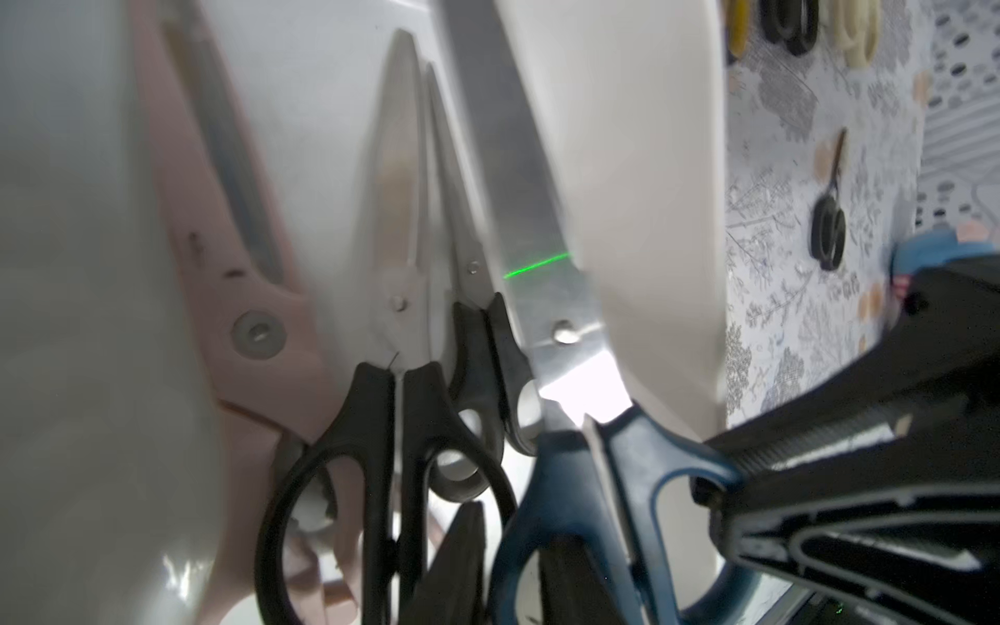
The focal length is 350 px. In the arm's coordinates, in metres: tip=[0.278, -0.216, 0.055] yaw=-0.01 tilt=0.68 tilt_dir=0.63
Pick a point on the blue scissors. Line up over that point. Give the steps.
Blue scissors: pixel (568, 487)
Going straight down, the gripper lands at: (445, 452)
Gap right in the image ≈ -0.003 m
Gap up in the image ≈ 0.021 m (as if seen from straight overhead; perspective puts the point's pixel below the landing spot)
Image right, in the arm's axes = (cos(yaw), sin(yaw)) = (cos(-0.01), sin(-0.01)) = (1.000, -0.010)
Image up, in the arm's axes = (-sin(yaw), cos(yaw)) = (0.010, 1.000)
Move = gap right * image right + gap up * image up = -0.003 * (1.000, -0.010) + 0.021 * (0.010, 1.000) = (-0.003, 0.021) m
New position = tip + move = (0.278, -0.216) + (-0.003, 0.021) = (0.275, -0.195) m
Distance to move = sqrt((-0.003)^2 + 0.021^2) = 0.021 m
Lined up before the move (within 0.02 m)? 0.021 >= 0.02, so no
